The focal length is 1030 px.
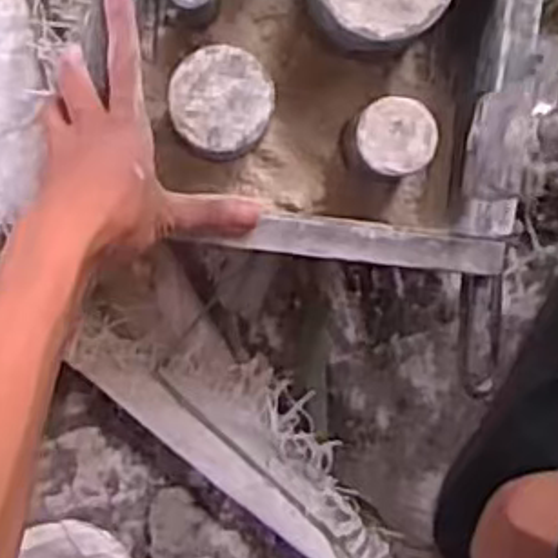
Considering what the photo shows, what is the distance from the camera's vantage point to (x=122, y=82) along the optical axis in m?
0.541

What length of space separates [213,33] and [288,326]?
8.18 inches

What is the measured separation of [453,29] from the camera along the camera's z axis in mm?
653

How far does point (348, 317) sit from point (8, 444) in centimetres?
38.3

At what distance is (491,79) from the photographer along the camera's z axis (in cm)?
57.7

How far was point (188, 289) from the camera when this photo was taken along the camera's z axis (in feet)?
2.283

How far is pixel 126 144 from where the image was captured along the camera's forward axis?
0.524m

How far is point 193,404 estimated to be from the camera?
0.692m

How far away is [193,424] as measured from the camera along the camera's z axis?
69.4cm

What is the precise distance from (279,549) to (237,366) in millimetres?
132

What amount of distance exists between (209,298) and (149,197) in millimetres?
186

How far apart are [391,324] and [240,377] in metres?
0.110

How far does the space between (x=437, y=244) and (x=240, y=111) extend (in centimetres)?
13.0

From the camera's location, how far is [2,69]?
2.120 feet

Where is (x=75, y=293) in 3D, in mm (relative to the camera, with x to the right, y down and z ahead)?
(-89, 6, 444)

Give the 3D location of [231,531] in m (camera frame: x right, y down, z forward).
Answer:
(-0.034, 0.174, 0.724)

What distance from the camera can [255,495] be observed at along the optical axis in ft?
2.283

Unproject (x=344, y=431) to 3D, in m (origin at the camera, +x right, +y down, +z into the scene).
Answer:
(0.043, 0.103, 0.716)
